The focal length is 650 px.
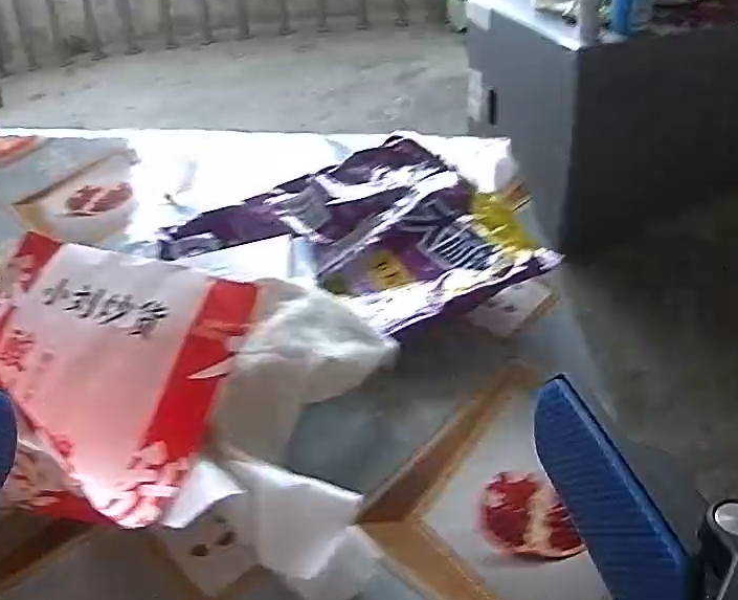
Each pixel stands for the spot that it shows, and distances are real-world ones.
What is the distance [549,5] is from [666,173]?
389 mm

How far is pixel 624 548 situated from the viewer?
8.3 centimetres

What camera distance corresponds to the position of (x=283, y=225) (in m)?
0.42

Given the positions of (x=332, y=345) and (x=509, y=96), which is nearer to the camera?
(x=332, y=345)

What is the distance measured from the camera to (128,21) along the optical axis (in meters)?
2.15

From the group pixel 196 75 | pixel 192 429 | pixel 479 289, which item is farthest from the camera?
pixel 196 75

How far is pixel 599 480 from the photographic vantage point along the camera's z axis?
0.301 ft

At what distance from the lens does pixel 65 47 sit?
2.19 m

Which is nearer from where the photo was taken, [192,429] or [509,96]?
[192,429]

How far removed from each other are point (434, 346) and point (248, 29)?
2170mm

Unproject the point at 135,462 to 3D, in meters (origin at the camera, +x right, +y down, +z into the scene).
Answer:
(-0.094, 0.069, 0.249)

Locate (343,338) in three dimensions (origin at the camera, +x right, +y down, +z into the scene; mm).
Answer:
(-12, 19, 317)

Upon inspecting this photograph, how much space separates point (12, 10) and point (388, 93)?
1568 millimetres

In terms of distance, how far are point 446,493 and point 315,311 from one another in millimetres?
109

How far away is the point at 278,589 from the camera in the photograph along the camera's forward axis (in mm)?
262

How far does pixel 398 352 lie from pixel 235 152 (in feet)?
0.93

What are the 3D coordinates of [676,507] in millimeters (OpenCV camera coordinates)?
(43, 29, 79)

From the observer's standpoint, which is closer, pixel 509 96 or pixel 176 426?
pixel 176 426

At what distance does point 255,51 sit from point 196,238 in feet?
6.15

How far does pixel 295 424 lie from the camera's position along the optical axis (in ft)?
1.09

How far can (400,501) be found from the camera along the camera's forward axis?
296 mm

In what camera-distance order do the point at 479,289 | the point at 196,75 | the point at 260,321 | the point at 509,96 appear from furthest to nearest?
1. the point at 196,75
2. the point at 509,96
3. the point at 479,289
4. the point at 260,321

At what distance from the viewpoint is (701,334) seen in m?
0.98
